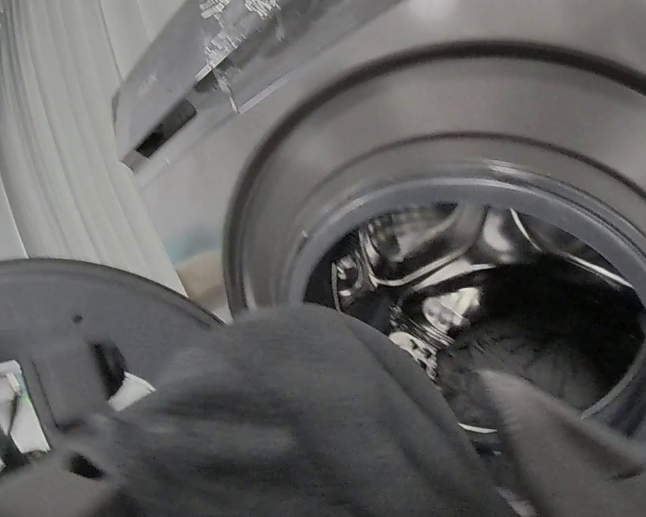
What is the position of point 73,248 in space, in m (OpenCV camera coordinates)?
(-1.538, -0.006, 2.007)

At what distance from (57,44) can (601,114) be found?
2.011 m

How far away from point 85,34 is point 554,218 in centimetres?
163.1

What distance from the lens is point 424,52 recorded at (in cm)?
17.2

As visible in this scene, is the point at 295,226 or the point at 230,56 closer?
the point at 230,56

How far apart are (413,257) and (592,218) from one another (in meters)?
0.398

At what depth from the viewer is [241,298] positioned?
0.375 meters

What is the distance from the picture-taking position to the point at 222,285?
1.252 ft

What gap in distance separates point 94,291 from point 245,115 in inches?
7.97

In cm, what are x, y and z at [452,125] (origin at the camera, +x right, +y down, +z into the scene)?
(7.4, -7.5, 18.9)

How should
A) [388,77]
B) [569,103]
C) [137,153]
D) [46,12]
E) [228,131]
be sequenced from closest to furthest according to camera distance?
[569,103], [388,77], [228,131], [137,153], [46,12]

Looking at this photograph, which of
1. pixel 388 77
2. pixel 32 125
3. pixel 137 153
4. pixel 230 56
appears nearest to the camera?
pixel 388 77

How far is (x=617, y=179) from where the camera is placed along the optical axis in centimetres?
15.3

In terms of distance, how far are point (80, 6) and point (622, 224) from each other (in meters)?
1.736

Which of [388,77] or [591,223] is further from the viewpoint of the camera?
[388,77]

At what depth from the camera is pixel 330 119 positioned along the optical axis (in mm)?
228

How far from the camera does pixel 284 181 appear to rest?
0.908 ft

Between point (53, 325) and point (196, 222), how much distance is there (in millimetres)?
166

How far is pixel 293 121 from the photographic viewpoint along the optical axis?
24.2 centimetres

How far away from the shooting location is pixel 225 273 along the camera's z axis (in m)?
0.368

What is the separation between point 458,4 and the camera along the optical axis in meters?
0.149

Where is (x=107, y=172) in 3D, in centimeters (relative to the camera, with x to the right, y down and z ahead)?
(-88.8, -32.1, 133.4)

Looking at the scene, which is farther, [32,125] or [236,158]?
[32,125]
